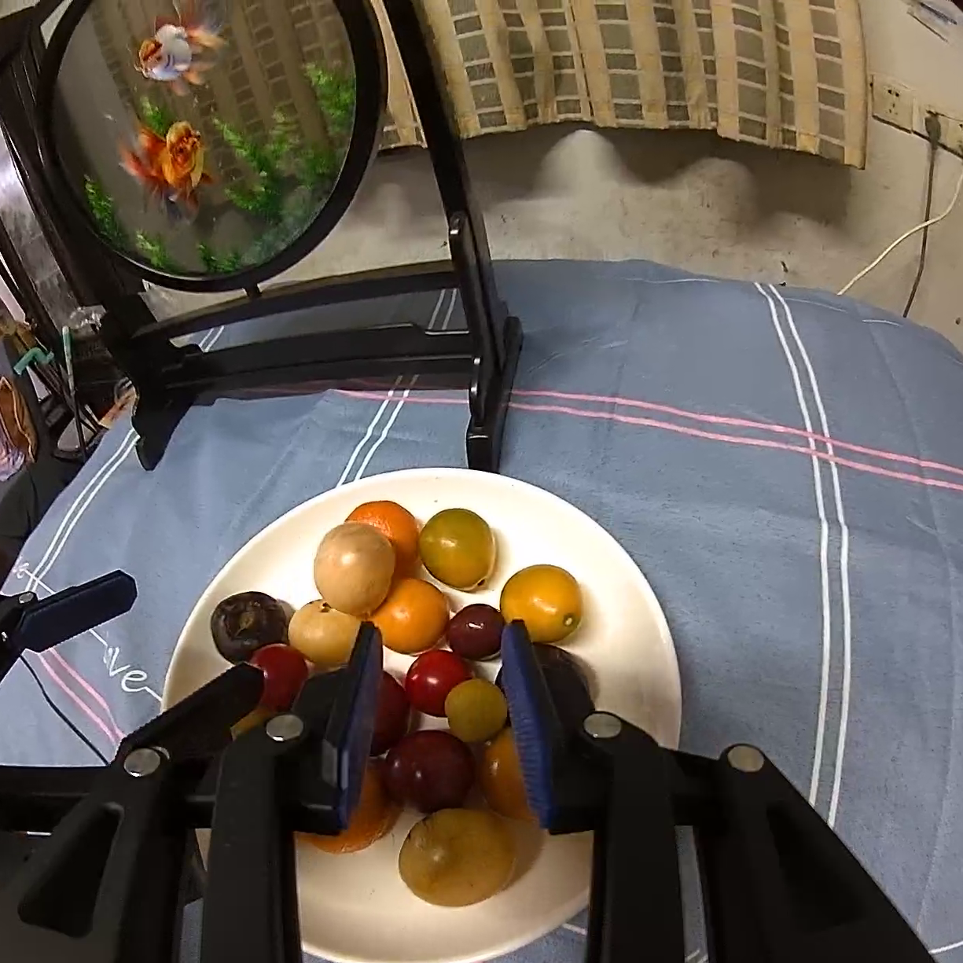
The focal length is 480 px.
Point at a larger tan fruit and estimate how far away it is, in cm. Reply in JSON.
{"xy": [352, 558], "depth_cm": 21.3}
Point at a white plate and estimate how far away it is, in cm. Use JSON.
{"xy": [361, 917], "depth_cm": 15.4}
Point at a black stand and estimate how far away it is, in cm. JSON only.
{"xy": [173, 377], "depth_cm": 42.0}
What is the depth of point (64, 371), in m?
1.320
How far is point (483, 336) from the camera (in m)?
0.293
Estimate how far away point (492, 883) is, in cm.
13.9
